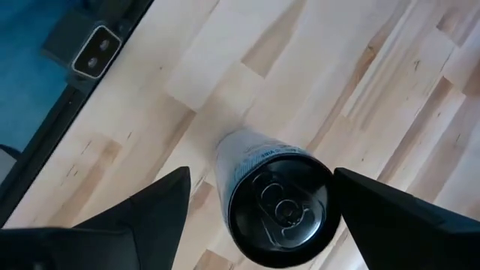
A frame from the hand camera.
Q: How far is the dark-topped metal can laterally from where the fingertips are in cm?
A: 0.5 centimetres right
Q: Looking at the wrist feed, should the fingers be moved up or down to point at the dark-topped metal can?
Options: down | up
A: down
